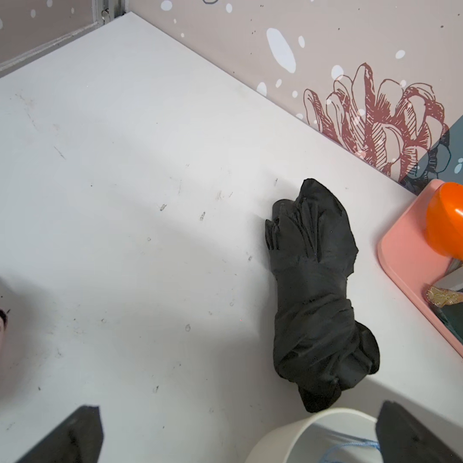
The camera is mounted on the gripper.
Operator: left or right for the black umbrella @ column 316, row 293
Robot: right
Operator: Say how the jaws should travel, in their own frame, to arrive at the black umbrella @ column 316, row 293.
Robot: Right 6.2 cm / down 4.7 cm / forward 13.4 cm
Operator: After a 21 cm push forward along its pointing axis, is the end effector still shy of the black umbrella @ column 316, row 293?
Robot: No
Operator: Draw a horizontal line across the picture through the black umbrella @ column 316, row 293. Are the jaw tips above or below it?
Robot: Below
